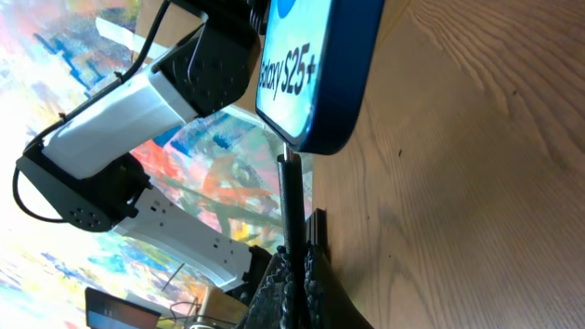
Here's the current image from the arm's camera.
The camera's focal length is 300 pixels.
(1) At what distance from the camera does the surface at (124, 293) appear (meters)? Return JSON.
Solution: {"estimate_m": 1.772}
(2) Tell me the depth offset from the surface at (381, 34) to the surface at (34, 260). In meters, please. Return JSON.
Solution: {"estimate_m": 0.868}
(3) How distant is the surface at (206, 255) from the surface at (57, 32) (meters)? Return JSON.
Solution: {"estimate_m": 0.855}
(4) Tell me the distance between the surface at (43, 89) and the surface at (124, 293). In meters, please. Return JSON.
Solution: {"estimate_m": 1.307}
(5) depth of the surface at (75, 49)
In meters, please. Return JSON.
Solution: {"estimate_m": 0.875}
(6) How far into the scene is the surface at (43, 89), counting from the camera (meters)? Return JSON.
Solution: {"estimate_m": 0.961}
